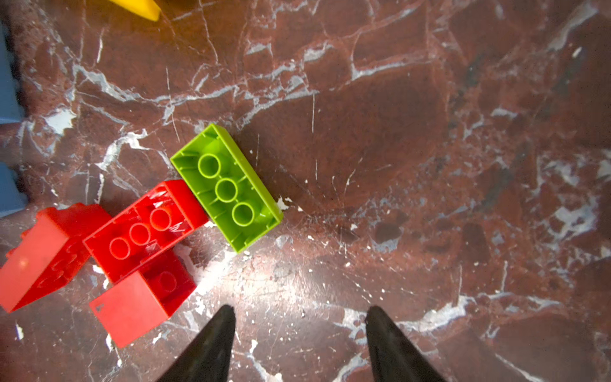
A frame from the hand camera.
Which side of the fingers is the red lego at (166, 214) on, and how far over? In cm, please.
Roughly 8.2 cm to the left.
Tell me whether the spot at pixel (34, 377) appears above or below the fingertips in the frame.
The spot at pixel (34, 377) appears below the fingertips in the frame.
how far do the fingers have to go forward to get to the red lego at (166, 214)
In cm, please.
Something like 4.9 cm.
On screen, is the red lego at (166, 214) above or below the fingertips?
The red lego at (166, 214) appears above the fingertips in the image.
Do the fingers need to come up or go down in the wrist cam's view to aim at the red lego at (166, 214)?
Needs to go up.
